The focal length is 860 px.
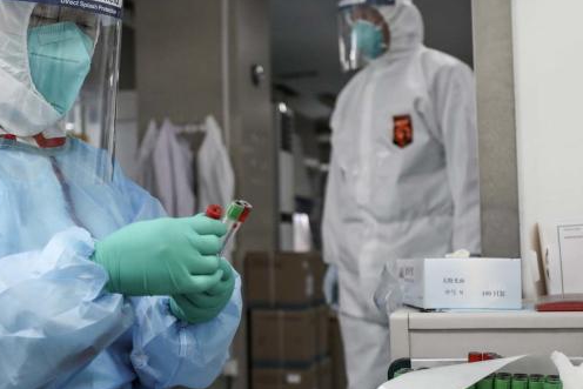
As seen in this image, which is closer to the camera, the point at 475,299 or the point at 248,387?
the point at 475,299

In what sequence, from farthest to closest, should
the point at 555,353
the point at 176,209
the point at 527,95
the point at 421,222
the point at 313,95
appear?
the point at 313,95 → the point at 176,209 → the point at 421,222 → the point at 527,95 → the point at 555,353

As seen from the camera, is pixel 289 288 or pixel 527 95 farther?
pixel 289 288

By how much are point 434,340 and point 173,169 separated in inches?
144

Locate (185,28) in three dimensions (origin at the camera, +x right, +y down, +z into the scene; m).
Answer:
(-0.65, -1.00, 5.21)

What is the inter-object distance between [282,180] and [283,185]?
0.71ft

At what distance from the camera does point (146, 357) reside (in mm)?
1427

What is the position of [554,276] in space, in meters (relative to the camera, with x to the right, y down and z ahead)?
(0.46, 0.15, 1.56)

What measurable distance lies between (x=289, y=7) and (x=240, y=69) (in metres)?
2.57

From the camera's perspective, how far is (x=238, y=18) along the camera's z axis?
526 cm

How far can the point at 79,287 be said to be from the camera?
3.64ft

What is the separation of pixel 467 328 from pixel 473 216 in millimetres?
1692

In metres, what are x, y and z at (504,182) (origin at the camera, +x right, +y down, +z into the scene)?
(0.44, -0.02, 1.82)

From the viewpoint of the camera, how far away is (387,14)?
11.1 feet

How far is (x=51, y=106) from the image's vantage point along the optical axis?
4.79ft

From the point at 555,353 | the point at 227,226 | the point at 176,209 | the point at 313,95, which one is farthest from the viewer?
the point at 313,95

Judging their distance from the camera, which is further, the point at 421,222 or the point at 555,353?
the point at 421,222

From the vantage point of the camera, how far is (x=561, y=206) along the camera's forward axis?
1697mm

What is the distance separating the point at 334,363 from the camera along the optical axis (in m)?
5.48

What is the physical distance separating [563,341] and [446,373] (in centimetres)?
31

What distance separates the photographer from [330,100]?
1209 cm

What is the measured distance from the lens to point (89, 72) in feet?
4.94

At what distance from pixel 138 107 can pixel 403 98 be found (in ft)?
7.92
